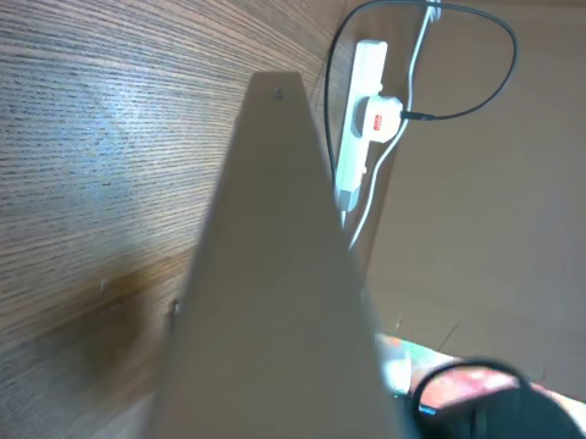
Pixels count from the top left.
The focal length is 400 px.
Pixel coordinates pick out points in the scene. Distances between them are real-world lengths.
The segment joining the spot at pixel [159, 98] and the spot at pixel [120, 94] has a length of 0.9 inches.
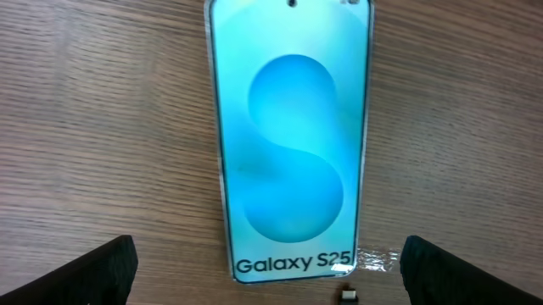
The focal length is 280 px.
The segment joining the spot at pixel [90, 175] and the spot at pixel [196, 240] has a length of 2.4 inches.
